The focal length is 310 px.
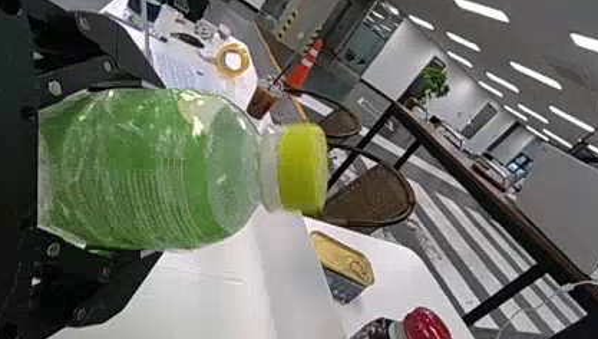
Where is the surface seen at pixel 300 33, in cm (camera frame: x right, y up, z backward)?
(3.3, 343.7, -781.8)

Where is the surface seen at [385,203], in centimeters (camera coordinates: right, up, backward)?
(35.0, -13.7, -126.5)

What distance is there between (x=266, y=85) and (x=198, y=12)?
758 millimetres

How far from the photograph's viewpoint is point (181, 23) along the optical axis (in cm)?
136.6

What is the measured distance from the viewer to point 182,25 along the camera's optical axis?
135.1cm

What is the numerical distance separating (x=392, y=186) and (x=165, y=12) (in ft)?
3.53

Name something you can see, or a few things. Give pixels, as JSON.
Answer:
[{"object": "bottle", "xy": [152, 170]}]

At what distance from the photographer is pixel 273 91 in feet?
3.22

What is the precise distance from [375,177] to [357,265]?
0.99 metres

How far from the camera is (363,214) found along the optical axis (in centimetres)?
128.8

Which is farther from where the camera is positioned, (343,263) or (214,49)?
(214,49)

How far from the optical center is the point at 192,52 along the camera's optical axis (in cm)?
116.5

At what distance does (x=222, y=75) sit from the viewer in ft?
3.80

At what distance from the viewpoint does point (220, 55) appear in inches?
45.10

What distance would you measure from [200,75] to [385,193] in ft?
2.77

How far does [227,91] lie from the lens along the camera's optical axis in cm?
106.2
